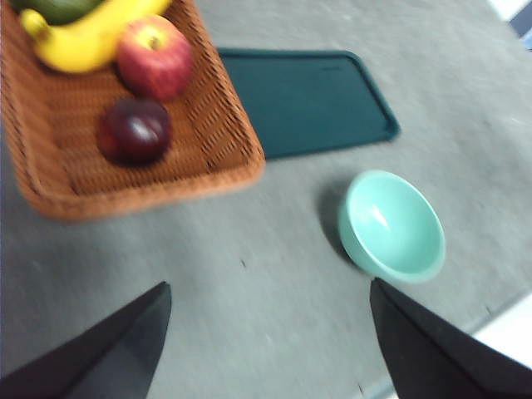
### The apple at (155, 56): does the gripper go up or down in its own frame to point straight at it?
up

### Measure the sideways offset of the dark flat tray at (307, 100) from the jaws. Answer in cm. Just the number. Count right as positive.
4.7

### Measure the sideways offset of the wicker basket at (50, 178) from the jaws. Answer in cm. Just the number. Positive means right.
-17.1

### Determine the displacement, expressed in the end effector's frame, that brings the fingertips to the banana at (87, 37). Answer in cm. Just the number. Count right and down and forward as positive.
(-16.9, -8.9, 27.1)

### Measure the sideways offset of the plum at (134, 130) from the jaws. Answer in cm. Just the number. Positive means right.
-11.2

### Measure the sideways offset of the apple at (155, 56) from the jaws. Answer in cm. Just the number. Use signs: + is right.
-10.7

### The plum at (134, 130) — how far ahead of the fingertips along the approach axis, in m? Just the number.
0.201

